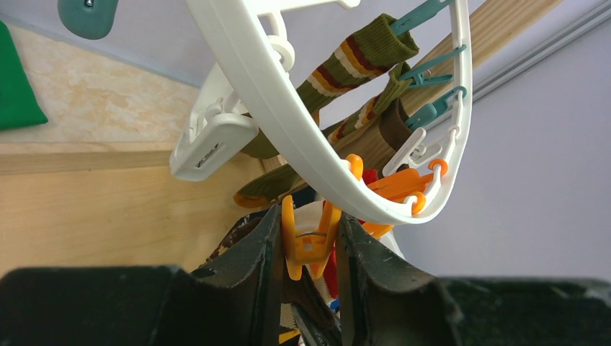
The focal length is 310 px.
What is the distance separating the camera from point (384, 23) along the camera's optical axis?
1.065 feet

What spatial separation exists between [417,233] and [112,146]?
718mm

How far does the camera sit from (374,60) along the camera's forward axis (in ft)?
1.156

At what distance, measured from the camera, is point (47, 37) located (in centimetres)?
46.9

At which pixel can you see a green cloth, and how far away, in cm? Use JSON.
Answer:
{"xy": [17, 86], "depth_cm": 39.4}

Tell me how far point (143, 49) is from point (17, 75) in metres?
0.189

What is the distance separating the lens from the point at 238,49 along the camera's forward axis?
7.0 centimetres

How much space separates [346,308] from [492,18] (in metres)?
0.339

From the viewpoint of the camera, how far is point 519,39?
2.170ft

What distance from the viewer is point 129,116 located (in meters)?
0.493

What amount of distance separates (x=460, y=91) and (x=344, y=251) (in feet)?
0.823

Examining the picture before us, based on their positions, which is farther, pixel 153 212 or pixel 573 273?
pixel 573 273

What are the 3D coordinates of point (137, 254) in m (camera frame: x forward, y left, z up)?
(0.408, 0.228, -0.107)

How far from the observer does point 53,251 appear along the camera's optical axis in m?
0.354

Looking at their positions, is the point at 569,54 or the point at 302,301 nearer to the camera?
the point at 302,301

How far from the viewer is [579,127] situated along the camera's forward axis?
0.607 metres

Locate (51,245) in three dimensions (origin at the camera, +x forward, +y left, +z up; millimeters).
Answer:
(355, 300, -84)

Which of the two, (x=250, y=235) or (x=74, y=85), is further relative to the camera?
(x=74, y=85)

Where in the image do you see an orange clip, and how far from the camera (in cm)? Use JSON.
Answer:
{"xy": [310, 246], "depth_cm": 12.9}
